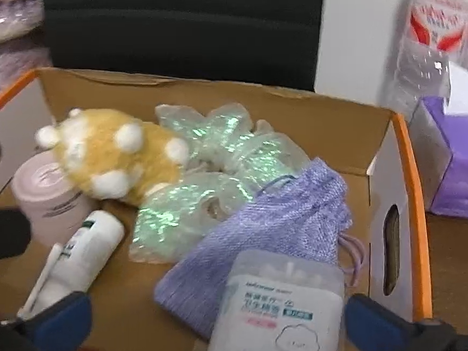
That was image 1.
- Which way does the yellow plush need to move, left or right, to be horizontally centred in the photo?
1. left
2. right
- 2. right
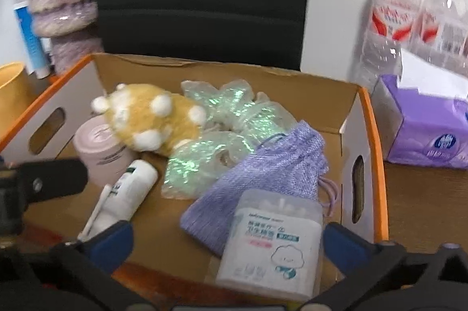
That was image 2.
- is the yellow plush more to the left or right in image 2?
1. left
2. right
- 1. left
